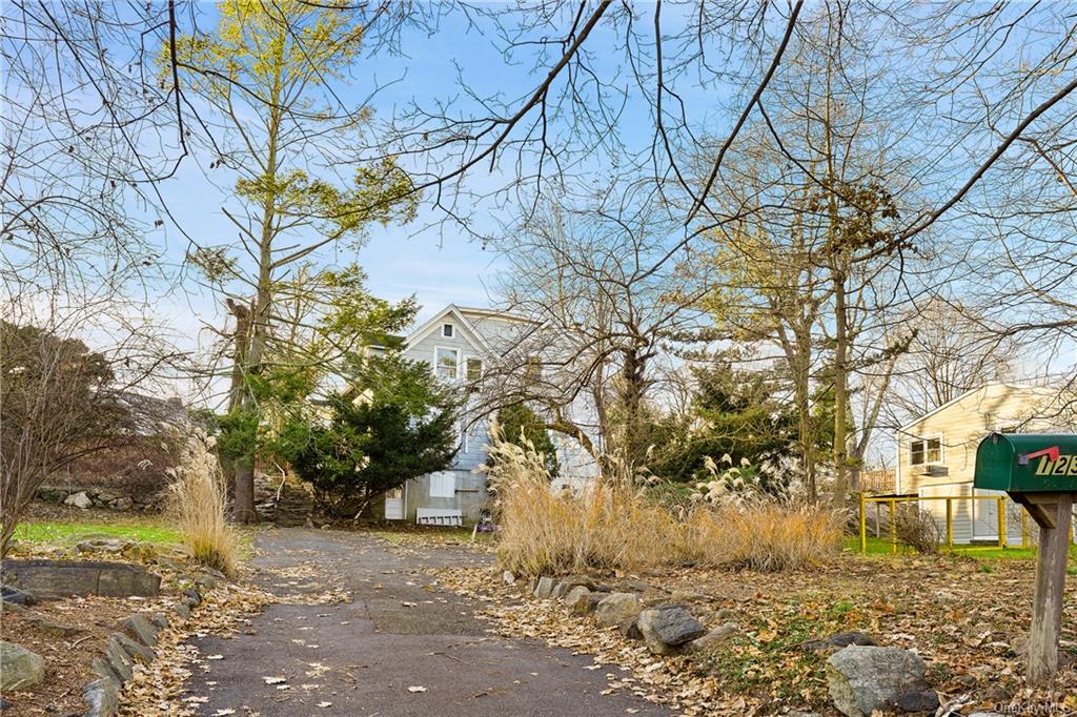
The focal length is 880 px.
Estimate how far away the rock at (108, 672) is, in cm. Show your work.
Opposite edges: (92, 668), (123, 681)
Real size ≈ 19.0 cm
Size in the image = sqrt((123 - 92)^2 + (681 - 668)^2) = 34 px
Distance from the camera = focal length * real size / size in the image = 880 * 19.0 / 34 = 491.8 cm
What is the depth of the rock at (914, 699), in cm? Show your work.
Opposite edges: (894, 701), (938, 698)
Real size ≈ 23.7 cm
Size in the image = sqrt((938 - 894)^2 + (701 - 698)^2) = 44 px
Distance from the camera = focal length * real size / size in the image = 880 * 23.7 / 44 = 474.0 cm
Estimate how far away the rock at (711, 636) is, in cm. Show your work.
Opposite edges: (689, 647), (738, 624)
Real size ≈ 39.7 cm
Size in the image = sqrt((738 - 689)^2 + (647 - 624)^2) = 54 px
Distance from the camera = focal length * real size / size in the image = 880 * 39.7 / 54 = 647.0 cm
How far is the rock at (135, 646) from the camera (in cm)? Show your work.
Opposite edges: (110, 637), (153, 658)
Real size ≈ 31.4 cm
Size in the image = sqrt((153 - 110)^2 + (658 - 637)^2) = 48 px
Distance from the camera = focal length * real size / size in the image = 880 * 31.4 / 48 = 575.7 cm
